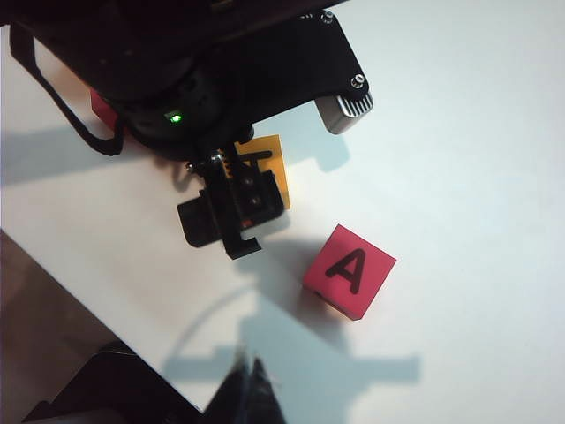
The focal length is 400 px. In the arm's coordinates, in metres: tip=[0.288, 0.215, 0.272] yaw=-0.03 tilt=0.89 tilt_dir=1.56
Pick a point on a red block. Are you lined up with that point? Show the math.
Red block: pixel (350, 268)
Where the gripper would land if lowered vertically: (287, 357)
Offset right in the picture ≈ 0.047 m
Offset up in the picture ≈ 0.061 m
Picture right, in the arm's axes = (cos(yaw), sin(yaw)) = (cos(-0.03), sin(-0.03)) = (1.000, -0.030)
Picture up, in the arm's axes = (-sin(yaw), cos(yaw)) = (0.030, 1.000)
Move = offset right × picture right + offset up × picture up = 0.047 × (1.000, -0.030) + 0.061 × (0.030, 1.000) = (0.049, 0.060) m
New position = tip + move = (0.288, 0.215) + (0.049, 0.060) = (0.337, 0.275) m
Distance to move = √(0.049² + 0.060²) = 0.077 m
Lined up (within 0.02 m)? 0.077 ≥ 0.02, so no
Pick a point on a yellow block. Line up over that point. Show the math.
Yellow block: pixel (261, 147)
Where the gripper would land if lowered vertically: (287, 357)
Offset right in the picture ≈ -0.021 m
Offset up in the picture ≈ 0.157 m
Picture right, in the arm's axes = (cos(yaw), sin(yaw)) = (cos(-0.03), sin(-0.03)) = (1.000, -0.030)
Picture up, in the arm's axes = (-sin(yaw), cos(yaw)) = (0.030, 1.000)
Move = offset right × picture right + offset up × picture up = -0.021 × (1.000, -0.030) + 0.157 × (0.030, 1.000) = (-0.016, 0.158) m
New position = tip + move = (0.288, 0.215) + (-0.016, 0.158) = (0.272, 0.373) m
Distance to move = √((-0.016)² + 0.158²) = 0.159 m
Lined up before moving (within 0.02 m)? 0.159 ≥ 0.02, so no
